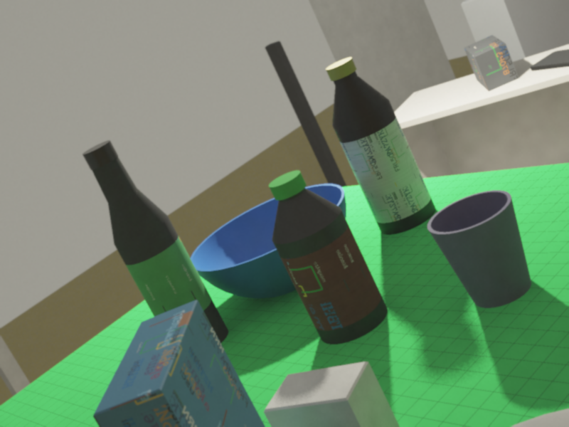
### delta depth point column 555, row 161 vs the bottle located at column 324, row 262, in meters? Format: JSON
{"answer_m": 1.135}

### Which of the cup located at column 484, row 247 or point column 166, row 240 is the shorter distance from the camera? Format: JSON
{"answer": "cup located at column 484, row 247"}

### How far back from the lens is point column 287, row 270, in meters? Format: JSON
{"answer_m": 0.766}

